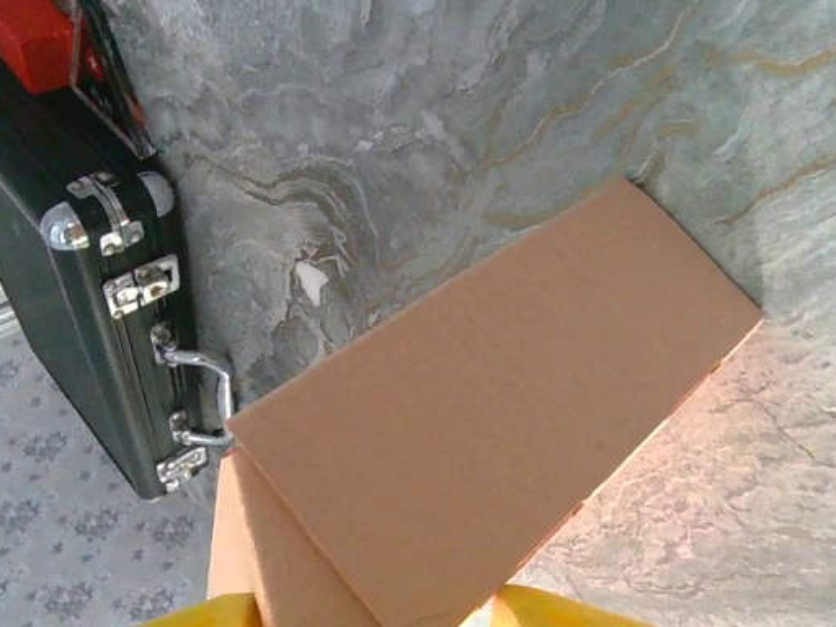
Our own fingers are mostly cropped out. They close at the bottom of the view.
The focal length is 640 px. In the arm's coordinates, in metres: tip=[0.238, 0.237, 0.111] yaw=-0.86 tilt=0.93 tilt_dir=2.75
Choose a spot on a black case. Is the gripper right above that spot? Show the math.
Black case: pixel (31, 216)
Going straight down, the gripper lands at: (722, 331)
Gap right in the image ≈ -0.266 m
Gap up in the image ≈ -0.062 m (measured in the arm's xy plane; from this camera angle, the point appears above the landing spot)
Image right, in the arm's axes = (cos(yaw), sin(yaw)) = (cos(-0.86), sin(-0.86)) = (0.652, -0.758)
Image up, in the arm's axes = (-sin(yaw), cos(yaw)) = (0.758, 0.652)
Move = gap right × image right + gap up × image up = -0.266 × (0.652, -0.758) + (-0.062) × (0.758, 0.652) = (-0.220, 0.161) m
New position = tip + move = (0.238, 0.237) + (-0.220, 0.161) = (0.018, 0.398) m
Length of the move = √((-0.220)² + 0.161²) = 0.273 m
Lined up (within 0.02 m)? 0.273 ≥ 0.02, so no
